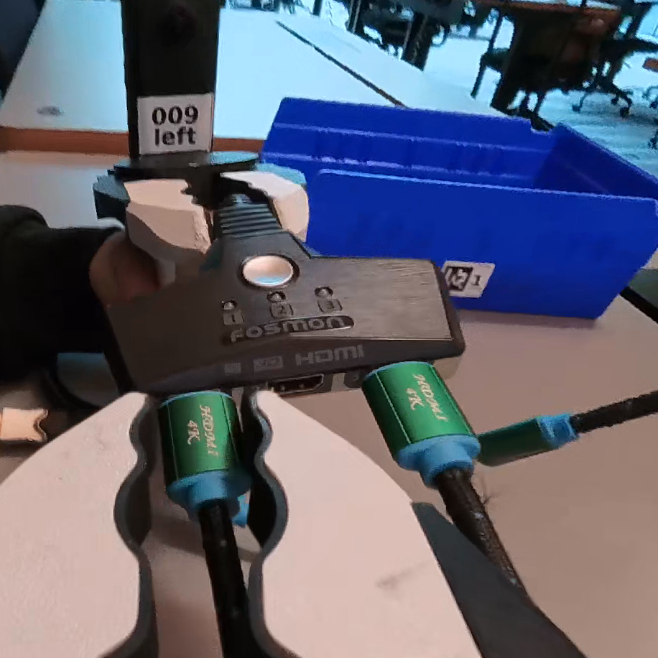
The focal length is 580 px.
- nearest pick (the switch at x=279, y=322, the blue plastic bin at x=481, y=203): The switch
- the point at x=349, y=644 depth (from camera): 6.7 cm
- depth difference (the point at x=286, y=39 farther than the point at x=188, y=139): 114.2 cm
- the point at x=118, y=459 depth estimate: 9.6 cm
